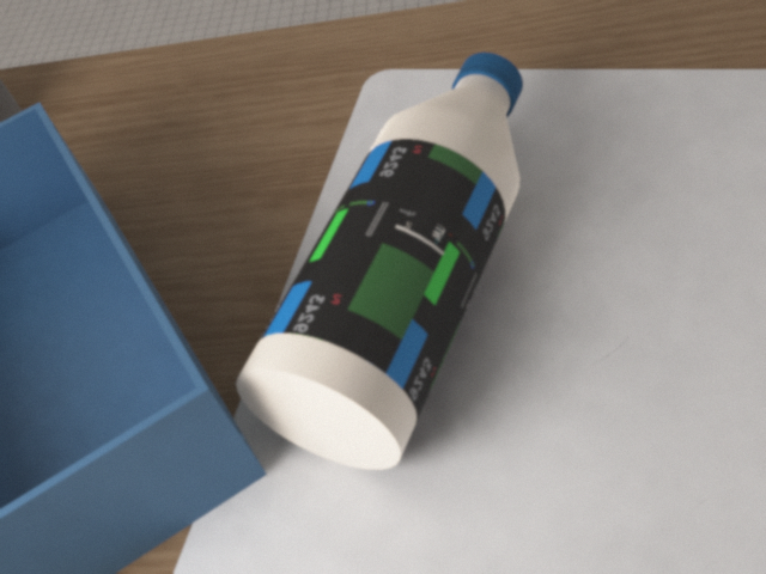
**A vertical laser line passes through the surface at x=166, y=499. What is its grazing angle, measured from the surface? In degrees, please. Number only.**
0

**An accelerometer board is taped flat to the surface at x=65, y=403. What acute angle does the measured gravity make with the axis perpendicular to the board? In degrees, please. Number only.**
0

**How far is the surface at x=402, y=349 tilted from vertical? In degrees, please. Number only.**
35

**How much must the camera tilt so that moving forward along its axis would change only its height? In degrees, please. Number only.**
40

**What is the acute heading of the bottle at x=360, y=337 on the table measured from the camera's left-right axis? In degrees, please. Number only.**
66

